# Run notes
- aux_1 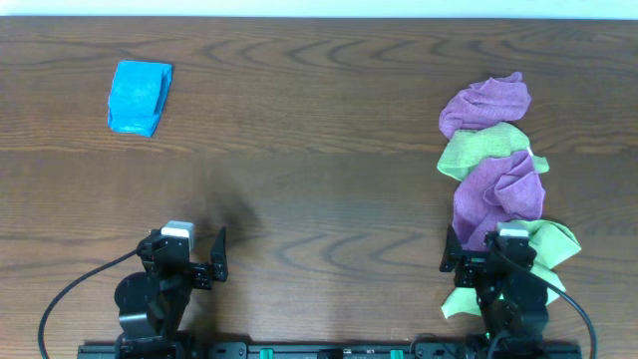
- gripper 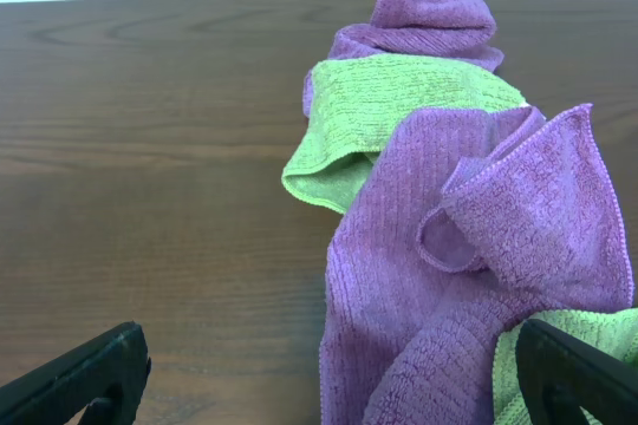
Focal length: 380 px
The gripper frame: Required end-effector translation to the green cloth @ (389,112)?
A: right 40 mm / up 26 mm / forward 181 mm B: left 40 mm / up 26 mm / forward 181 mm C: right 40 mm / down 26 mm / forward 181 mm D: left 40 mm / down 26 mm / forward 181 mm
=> A
